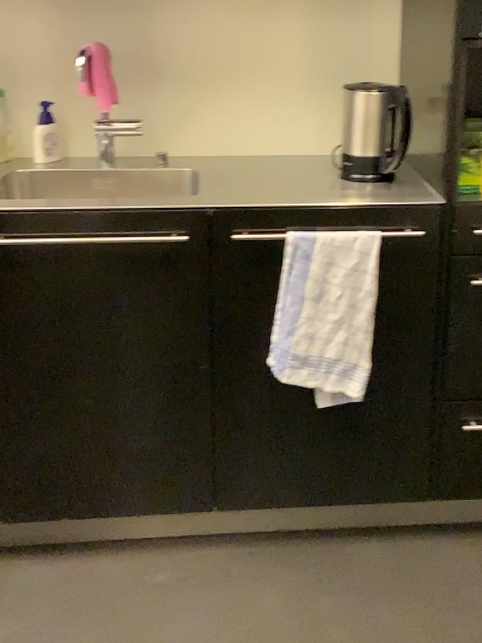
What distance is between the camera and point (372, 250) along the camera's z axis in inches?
92.4

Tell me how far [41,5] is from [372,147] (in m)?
1.00

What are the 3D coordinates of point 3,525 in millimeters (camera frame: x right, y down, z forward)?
(-580, 496, 2553)

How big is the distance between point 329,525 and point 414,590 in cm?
29

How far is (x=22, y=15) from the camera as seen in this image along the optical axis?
2.70 metres

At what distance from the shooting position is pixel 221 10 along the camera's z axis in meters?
2.73

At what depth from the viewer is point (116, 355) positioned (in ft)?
7.90

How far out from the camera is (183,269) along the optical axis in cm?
234

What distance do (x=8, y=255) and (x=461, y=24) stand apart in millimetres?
1148

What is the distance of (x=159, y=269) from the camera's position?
91.9 inches

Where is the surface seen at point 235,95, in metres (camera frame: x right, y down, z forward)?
(-0.02, -0.64, 2.81)

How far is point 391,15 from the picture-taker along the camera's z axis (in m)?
2.75

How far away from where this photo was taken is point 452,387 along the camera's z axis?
2.49 m

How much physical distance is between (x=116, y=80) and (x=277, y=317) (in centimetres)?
89

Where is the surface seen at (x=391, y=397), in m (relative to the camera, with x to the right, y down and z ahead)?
(0.37, 0.19, 2.49)

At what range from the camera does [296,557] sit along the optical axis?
2.56m
